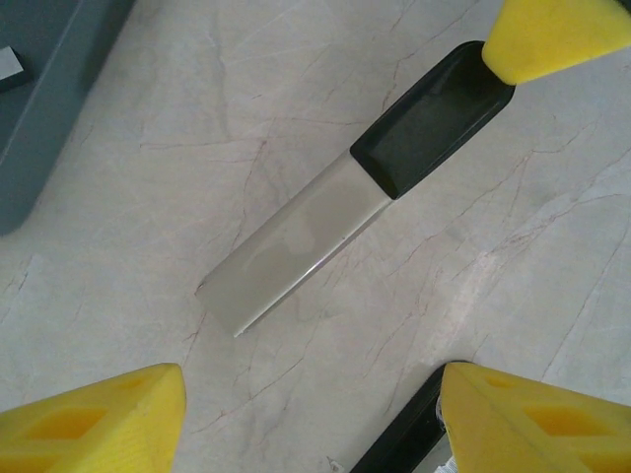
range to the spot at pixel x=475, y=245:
20.0 cm
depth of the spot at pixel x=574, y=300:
20.4 cm
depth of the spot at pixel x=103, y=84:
18.2 cm
